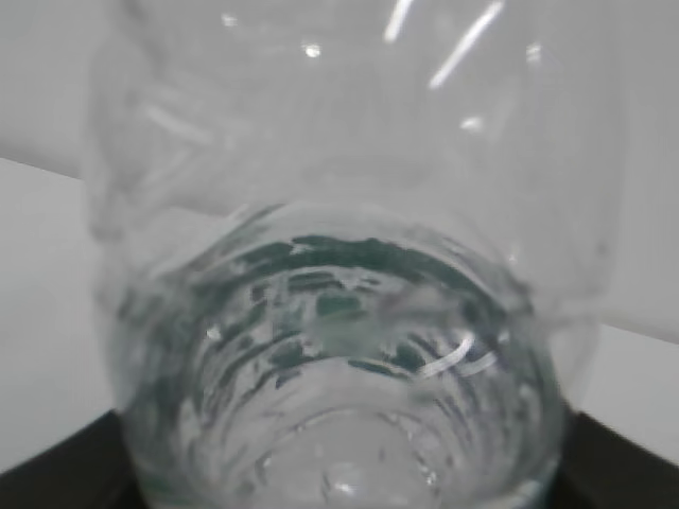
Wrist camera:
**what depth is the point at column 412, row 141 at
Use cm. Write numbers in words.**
Thirty-six centimetres

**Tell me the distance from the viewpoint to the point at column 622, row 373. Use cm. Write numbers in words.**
Thirty-seven centimetres

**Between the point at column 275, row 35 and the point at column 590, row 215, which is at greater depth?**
The point at column 590, row 215

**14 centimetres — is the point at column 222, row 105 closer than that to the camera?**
No

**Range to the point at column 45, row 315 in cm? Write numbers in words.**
Thirty-six centimetres

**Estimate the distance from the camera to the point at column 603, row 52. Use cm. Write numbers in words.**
Thirty-five centimetres

